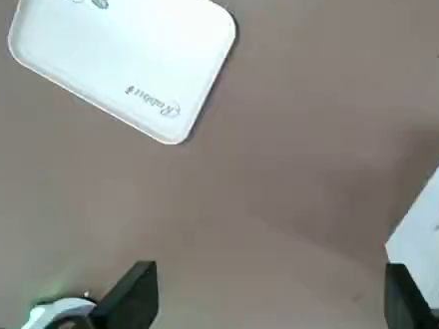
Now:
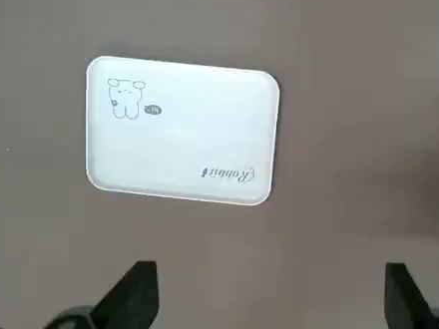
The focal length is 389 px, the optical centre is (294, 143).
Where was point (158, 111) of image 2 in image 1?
[104, 5]
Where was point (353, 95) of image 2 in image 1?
[309, 75]
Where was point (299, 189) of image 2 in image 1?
[217, 148]
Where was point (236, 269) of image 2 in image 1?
[125, 200]
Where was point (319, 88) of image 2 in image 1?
[277, 53]
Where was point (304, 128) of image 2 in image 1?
[246, 87]
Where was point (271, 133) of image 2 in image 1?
[210, 78]
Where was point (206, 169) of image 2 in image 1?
[132, 87]
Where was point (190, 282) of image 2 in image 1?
[75, 193]
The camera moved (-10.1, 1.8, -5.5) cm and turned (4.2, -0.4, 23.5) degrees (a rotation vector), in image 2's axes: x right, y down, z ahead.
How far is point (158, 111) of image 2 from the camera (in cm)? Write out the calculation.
Match in image 1: (104, 5)
Lens distortion: small
Corrected for the turn = (104, 5) rotated by (-4.2, 0.4, -23.5) degrees = (77, 120)
Disparity in x = 77 - 158 = -81 px
Pixels from centre = 77 - 294 = -217 px
Depth = (focal length * move right - pixels from centre * move ahead) / disparity = (389 * (-10.1) - (-217) * (-5.5)) / (-81) = (-3928.9 - 1193.5) / (-81) = -5122.4 / (-81) = 63.2 cm
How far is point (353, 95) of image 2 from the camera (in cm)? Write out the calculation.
Match in image 1: (309, 75)
Lens distortion: small
Corrected for the turn = (309, 75) rotated by (-4.2, 0.4, -23.5) degrees = (289, 102)
Disparity in x = 289 - 353 = -64 px
Pixels from centre = 289 - 294 = -5 px
Depth = (focal length * move right - pixels from centre * move ahead) / disparity = (389 * (-10.1) - (-5) * (-5.5)) / (-64) = (-3928.9 - 27.5) / (-64) = -3956.4 / (-64) = 61.8 cm
